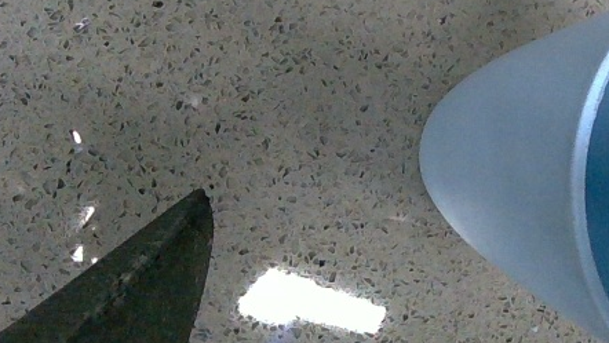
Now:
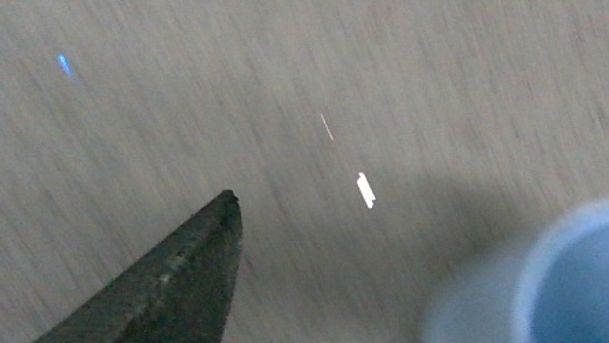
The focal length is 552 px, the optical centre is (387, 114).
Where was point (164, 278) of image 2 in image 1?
on the gripper
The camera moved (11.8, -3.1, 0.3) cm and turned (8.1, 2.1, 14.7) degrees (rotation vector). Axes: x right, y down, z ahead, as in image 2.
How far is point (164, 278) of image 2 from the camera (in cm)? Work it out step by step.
Match in image 1: it moves with the camera, so can't triangulate
Depth ≈ 7.5 cm
